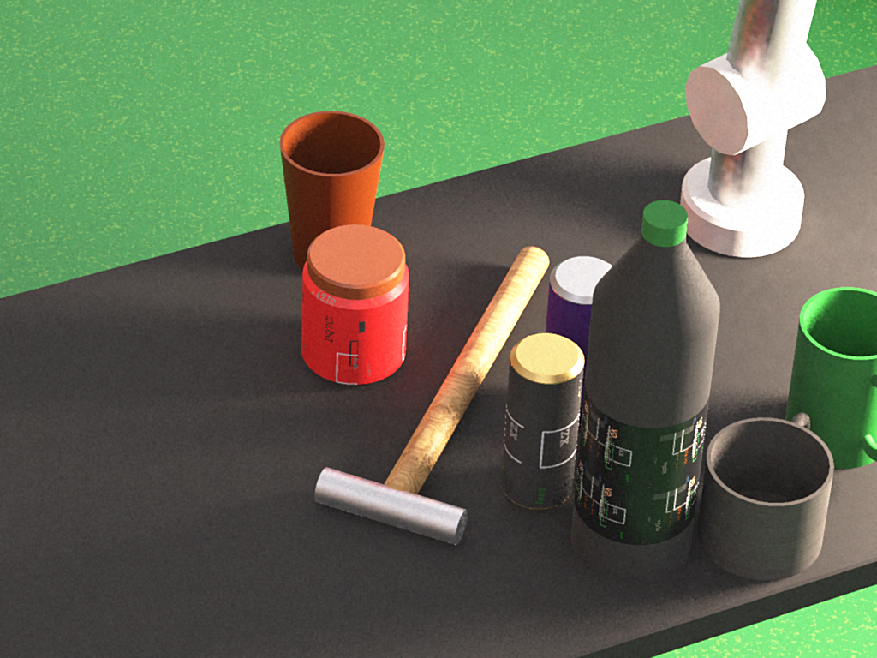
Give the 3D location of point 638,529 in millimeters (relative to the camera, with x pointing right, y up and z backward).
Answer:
(142, -142, -2505)

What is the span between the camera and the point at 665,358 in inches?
94.37

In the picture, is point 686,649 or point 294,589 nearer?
point 294,589

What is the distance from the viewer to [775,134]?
276.4 cm

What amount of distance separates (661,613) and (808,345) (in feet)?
0.755

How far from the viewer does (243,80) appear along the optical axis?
4074 mm

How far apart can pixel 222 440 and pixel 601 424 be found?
330 mm

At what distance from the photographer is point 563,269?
2.594 meters

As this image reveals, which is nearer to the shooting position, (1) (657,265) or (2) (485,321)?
(1) (657,265)

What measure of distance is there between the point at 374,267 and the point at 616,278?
0.957 feet

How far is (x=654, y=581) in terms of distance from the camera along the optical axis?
100.19 inches

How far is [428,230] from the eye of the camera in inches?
111.37

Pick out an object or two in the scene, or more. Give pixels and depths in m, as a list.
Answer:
- can (542, 421): 2.531 m
- cup (329, 174): 2.698 m

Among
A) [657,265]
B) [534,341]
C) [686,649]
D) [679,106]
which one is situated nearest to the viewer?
[657,265]

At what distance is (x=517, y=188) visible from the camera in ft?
9.428

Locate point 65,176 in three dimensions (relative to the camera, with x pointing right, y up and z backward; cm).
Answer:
(-41.6, 17.0, -393.2)

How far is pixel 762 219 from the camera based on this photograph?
280.1 cm

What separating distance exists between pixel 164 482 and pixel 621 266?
0.416 m
